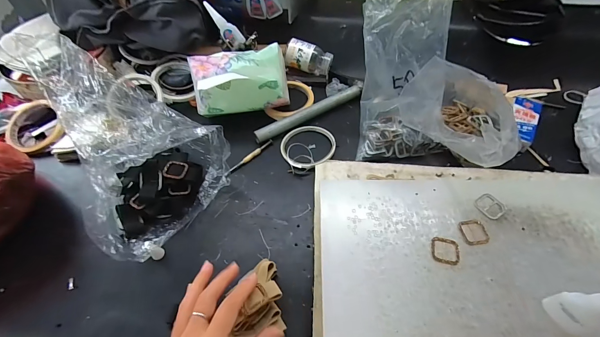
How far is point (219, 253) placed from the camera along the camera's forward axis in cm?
35.8

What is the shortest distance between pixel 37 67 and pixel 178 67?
8.64 inches

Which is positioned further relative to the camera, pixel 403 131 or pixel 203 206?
pixel 403 131

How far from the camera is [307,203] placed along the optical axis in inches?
15.64

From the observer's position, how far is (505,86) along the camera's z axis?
0.52m

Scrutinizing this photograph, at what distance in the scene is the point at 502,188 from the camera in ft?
1.19

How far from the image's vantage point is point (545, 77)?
51.9cm

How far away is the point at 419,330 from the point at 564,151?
0.40m

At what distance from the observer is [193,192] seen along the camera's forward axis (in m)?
0.39

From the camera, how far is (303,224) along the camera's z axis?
38.0 cm

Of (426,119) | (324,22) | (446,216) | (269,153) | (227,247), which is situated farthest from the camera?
(324,22)

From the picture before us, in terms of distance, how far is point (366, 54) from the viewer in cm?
40.1

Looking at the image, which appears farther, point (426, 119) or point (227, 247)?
point (426, 119)

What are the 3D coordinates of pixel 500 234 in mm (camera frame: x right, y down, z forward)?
(220, 72, 315)

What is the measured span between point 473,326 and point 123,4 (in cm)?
63.2

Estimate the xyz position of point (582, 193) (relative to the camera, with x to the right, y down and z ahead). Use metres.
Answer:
(0.347, 0.030, 0.351)

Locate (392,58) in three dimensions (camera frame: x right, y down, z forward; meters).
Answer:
(0.125, -0.149, 0.387)

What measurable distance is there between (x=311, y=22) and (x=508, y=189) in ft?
1.46

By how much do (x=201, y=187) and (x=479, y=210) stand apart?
34.4 centimetres

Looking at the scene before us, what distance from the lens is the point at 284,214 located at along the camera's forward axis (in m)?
0.39

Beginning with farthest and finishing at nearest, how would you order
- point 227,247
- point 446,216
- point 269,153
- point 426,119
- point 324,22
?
point 324,22, point 269,153, point 426,119, point 227,247, point 446,216

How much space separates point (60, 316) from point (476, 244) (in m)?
0.46

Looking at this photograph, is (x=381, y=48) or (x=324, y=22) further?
(x=324, y=22)
